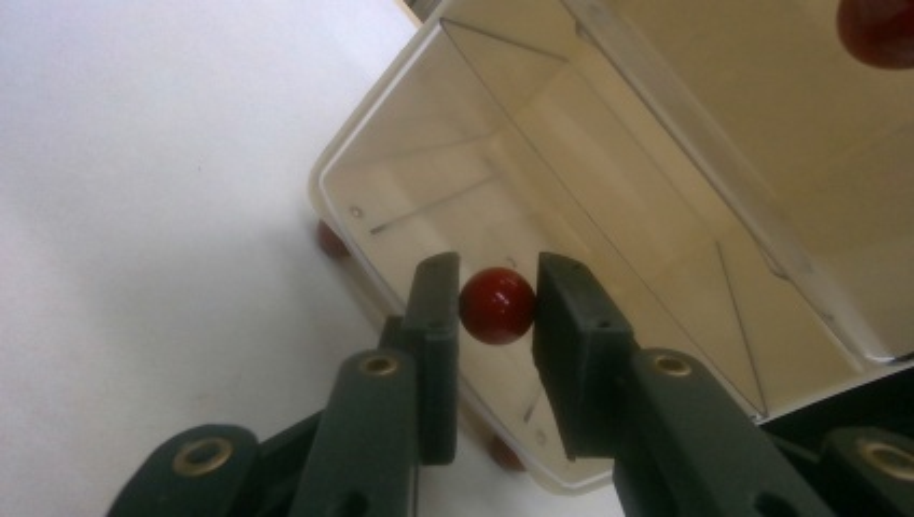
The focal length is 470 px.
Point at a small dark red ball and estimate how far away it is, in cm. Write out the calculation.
Pixel: (496, 296)
Opposite edges: (496, 268), (496, 343)
Size in the image = 343 - 268 = 75 px
Real size ≈ 1.5 cm
Distance from the camera = focal length × real size / size in the image = 470 × 1.5 / 75 = 9.4 cm
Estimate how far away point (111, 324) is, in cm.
10.3
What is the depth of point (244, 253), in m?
0.138
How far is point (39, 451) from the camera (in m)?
0.083
